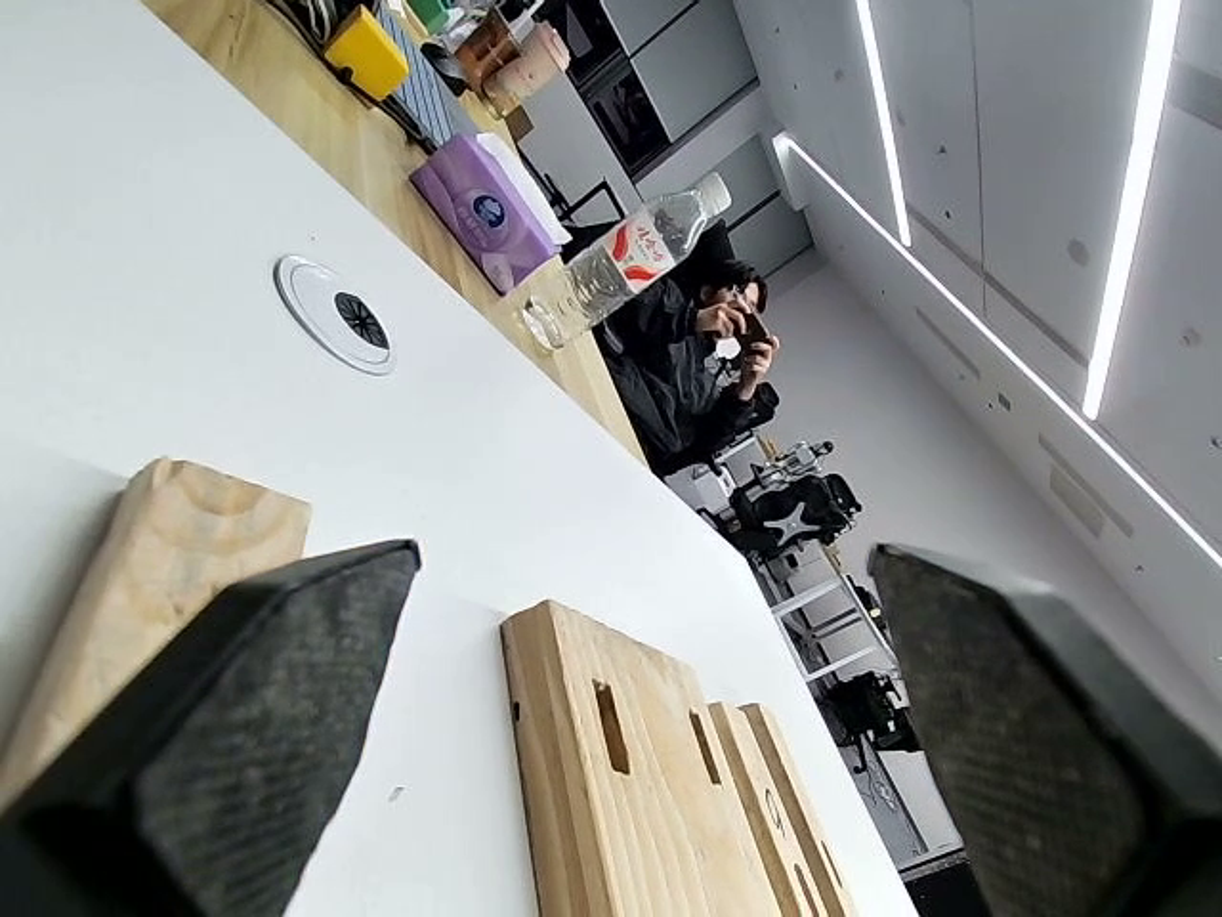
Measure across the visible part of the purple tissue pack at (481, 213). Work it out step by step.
True span ≈ 7.0 cm
Edge pixels: (455, 234), (515, 187)
Apparent span = √((515 − 455)² + (234 − 187)²) = 76 px
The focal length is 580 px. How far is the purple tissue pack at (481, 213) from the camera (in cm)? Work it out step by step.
Depth = focal length × true span ÷ apparent span = 580 × 7.0 ÷ 76 = 53.4 cm
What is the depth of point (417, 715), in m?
0.190
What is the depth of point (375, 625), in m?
0.081
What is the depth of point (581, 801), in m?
0.200
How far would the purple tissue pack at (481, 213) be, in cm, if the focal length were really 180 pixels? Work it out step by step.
Depth = focal length × true span ÷ apparent span = 180 × 7.0 ÷ 76 = 16.6 cm
